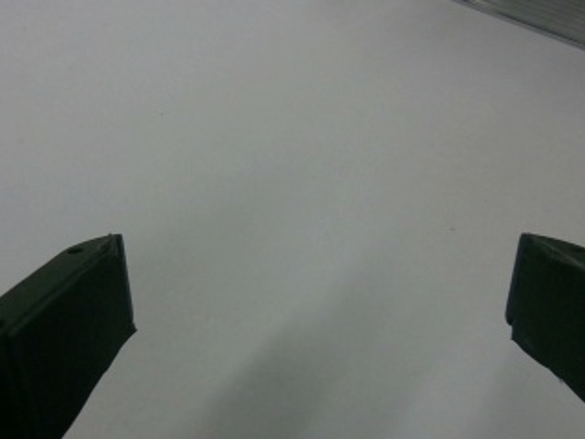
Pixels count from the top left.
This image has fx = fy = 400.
Operator: If I'm looking through this camera, how far away is the tray located at (558, 19)? Measure in cm. A rough figure will do. Answer in a sentence.
Robot: The camera is 30 cm from the tray located at (558, 19).
Operator: Which has the larger distance to the camera, the surface at (211, 161) or the surface at (567, 417)? Answer in a sentence.
Robot: The surface at (211, 161) is the more distant one.
Operator: what is the distance from camera to the surface at (180, 21) minus the distance to the surface at (234, 403)
Measure in cm. A rough figure will do. Answer in a sentence.
Robot: The surface at (180, 21) is 15 cm farther back.
Operator: How far does the camera sit from the surface at (534, 178)? Measure in cm. A rough figure will do. Answer in a sentence.
Robot: It's about 21 cm away.
Operator: the depth at the surface at (425, 88)? Measure in cm. A rough figure will do. Tell me briefly.
Robot: 25 cm, roughly.
Operator: Report the point-to-point distance between the tray located at (558, 19) and the surface at (234, 403). Measure in cm. A rough figure will do. Tell me briefly.
Robot: Just about 35 cm.
